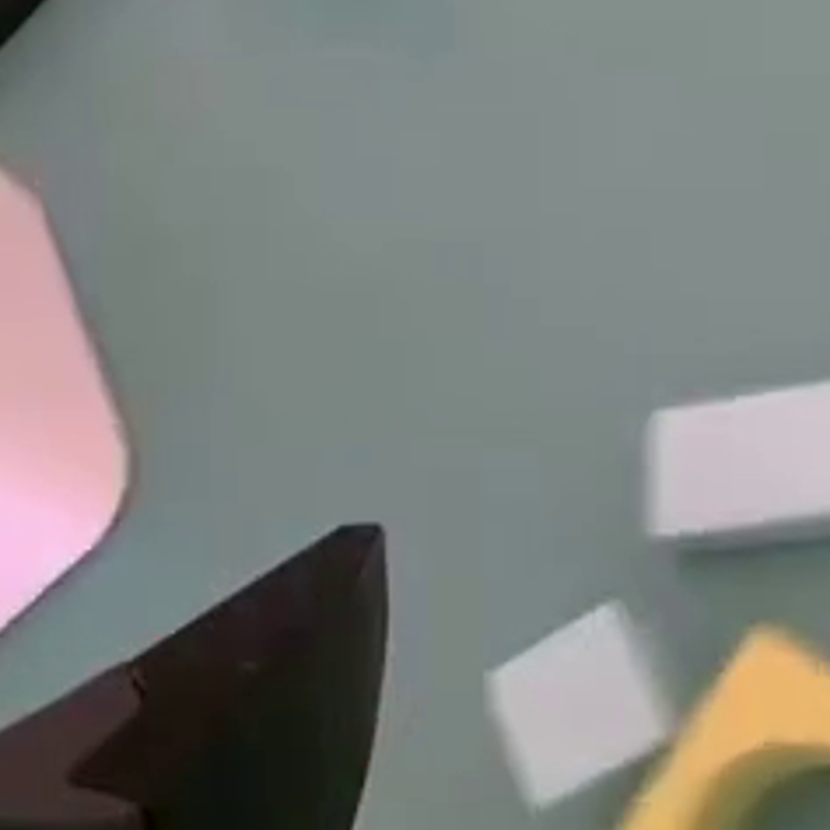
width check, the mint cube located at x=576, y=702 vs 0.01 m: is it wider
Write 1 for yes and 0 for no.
1

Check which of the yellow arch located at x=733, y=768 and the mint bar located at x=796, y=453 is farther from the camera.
the mint bar

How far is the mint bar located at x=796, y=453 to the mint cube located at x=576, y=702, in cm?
6.6 cm

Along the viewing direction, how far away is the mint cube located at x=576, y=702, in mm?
214 mm

